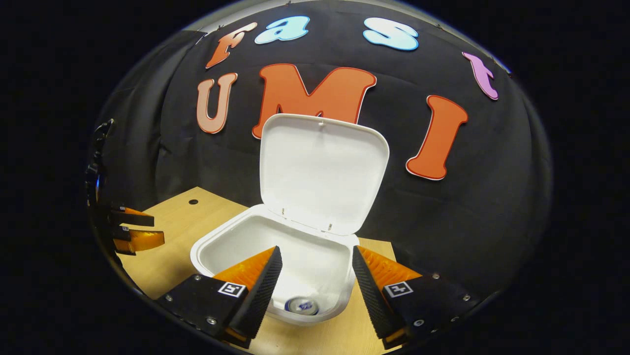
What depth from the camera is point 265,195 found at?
26.8cm

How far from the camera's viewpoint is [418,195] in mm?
397

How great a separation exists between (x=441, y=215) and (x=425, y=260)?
0.27 m

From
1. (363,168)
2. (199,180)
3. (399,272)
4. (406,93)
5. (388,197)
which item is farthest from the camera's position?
(199,180)

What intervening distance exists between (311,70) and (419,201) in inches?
20.66

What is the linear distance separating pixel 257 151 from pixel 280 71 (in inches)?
11.62

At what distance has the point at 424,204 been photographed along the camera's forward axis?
0.40 m

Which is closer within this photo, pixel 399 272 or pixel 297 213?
pixel 399 272

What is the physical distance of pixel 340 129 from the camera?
7.49 inches

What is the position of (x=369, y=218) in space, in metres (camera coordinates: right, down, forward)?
(0.175, 0.138, 0.481)

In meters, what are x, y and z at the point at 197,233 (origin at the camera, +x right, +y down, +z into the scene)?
(-0.445, 0.222, 0.432)

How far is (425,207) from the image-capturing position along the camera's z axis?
0.41m

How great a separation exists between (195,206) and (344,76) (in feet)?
2.68

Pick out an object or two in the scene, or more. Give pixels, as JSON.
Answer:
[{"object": "pop can", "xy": [302, 306]}]

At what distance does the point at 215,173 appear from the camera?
0.60 m

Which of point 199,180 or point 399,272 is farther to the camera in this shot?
point 199,180

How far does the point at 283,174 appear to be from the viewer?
0.797 ft

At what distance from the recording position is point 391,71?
0.890 feet
